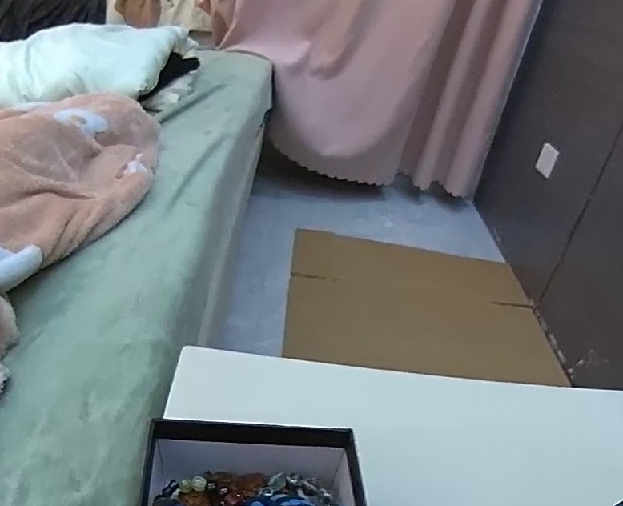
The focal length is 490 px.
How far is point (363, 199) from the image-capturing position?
1656 mm

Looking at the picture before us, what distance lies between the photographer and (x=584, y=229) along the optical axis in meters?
1.060

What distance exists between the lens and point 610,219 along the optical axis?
96.1 centimetres

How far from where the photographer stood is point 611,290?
91.8cm

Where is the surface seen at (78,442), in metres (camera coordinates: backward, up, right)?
(-0.264, -0.106, -0.148)

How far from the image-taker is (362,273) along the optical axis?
1.267 m

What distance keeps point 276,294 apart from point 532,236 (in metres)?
0.743

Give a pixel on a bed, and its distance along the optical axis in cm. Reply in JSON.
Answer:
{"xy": [74, 298], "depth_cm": 37.7}

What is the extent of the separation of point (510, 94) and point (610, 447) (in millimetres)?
1546

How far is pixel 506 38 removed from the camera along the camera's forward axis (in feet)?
4.569

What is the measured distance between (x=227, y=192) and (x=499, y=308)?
2.719 ft

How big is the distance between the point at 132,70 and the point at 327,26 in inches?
33.60

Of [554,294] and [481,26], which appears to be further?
[481,26]

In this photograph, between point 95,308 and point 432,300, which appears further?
point 432,300

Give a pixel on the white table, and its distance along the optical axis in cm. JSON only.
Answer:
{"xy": [515, 458], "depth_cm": 29.3}

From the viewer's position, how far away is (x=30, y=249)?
0.353 m

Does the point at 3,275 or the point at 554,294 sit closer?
the point at 3,275

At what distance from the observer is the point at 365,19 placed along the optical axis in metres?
1.386

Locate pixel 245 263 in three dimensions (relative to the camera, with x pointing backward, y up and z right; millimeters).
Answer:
(-1226, -22, -164)
